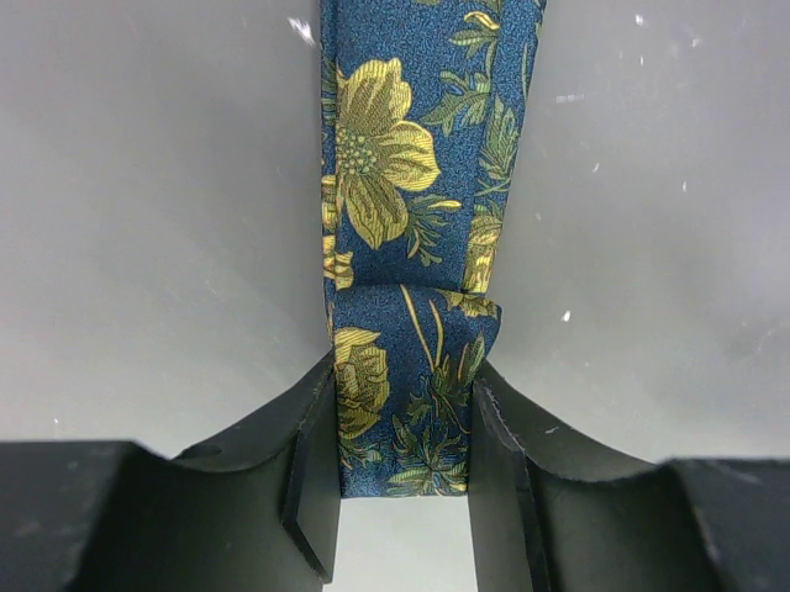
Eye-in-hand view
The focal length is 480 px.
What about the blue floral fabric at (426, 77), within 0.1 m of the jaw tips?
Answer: yes
